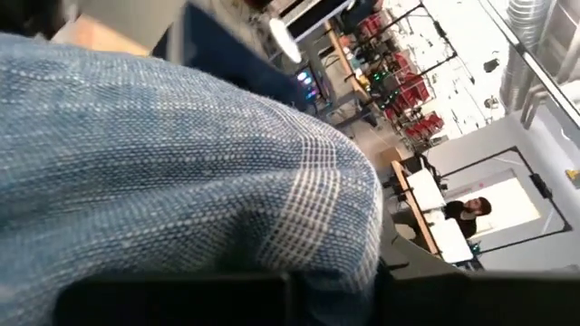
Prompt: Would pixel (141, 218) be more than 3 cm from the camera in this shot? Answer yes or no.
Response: Yes

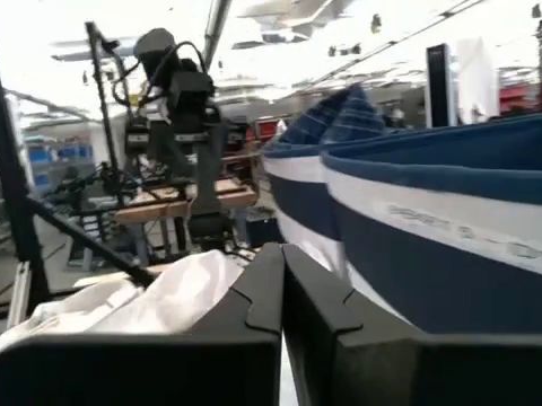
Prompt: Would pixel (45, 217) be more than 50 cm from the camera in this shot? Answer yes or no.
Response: Yes

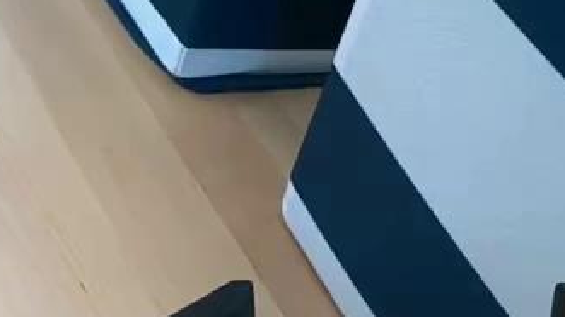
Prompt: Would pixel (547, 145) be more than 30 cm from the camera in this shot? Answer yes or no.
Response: No

